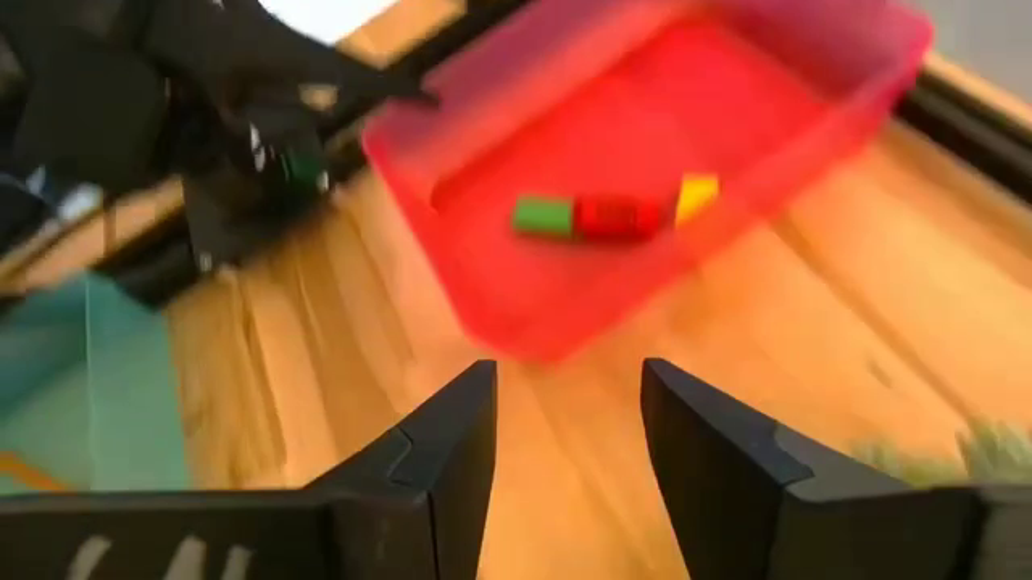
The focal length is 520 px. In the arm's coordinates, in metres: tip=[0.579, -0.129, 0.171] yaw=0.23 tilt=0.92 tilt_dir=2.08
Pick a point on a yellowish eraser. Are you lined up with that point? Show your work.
Yellowish eraser: at (700, 186)
Spot straight below the gripper: (667, 494)
Gap right in the picture ≈ 0.040 m
Gap up in the picture ≈ 0.162 m
Picture right, in the arm's axes = (cos(yaw), sin(yaw)) = (cos(0.23), sin(0.23)) = (0.974, 0.228)
Picture up, in the arm's axes = (-sin(yaw), cos(yaw)) = (-0.228, 0.974)
Move = gap right × picture right + gap up × picture up = 0.040 × (0.974, 0.228) + 0.162 × (-0.228, 0.974) = (0.002, 0.167) m
Target = tip + move = (0.579, -0.129) + (0.002, 0.167) = (0.581, 0.038) m
Length of the move = √(0.002² + 0.167²) = 0.167 m
Lined up (within 0.02 m)? 0.167 ≥ 0.02, so no
